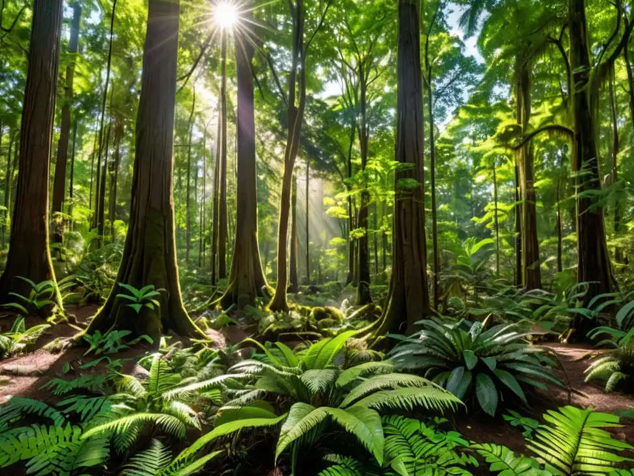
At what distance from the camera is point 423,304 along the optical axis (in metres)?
4.90

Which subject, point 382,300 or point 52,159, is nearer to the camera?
point 382,300

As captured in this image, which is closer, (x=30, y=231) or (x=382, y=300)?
(x=30, y=231)

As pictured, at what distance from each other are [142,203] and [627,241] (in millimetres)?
12278

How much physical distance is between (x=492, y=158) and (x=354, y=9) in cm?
711

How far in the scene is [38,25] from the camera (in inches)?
227

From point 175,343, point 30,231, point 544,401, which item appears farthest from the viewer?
point 30,231

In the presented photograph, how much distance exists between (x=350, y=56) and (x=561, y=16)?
8.26 metres

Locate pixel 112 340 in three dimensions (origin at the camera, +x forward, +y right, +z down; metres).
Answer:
(4.10, -2.73, 1.36)

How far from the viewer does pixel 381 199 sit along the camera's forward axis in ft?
18.6

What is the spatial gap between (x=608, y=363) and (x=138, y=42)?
15.4 m

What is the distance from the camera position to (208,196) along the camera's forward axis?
32.8 m

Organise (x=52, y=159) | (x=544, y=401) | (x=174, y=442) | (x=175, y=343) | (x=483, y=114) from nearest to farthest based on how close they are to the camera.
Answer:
1. (x=174, y=442)
2. (x=544, y=401)
3. (x=175, y=343)
4. (x=483, y=114)
5. (x=52, y=159)

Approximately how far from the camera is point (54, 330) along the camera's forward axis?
473 cm

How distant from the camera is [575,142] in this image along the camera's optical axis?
6149 millimetres

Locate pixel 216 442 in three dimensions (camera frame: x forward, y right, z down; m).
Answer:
(2.44, -0.79, 1.62)

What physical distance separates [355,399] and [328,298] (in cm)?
1052

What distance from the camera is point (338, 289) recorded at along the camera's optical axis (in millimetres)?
17511

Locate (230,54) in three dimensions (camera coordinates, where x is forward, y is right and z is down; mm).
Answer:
(13535, -3742, -7903)

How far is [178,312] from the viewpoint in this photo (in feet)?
17.2

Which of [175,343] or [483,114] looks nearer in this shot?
[175,343]

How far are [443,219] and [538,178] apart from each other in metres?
10.6

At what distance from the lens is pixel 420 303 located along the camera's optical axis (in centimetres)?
488
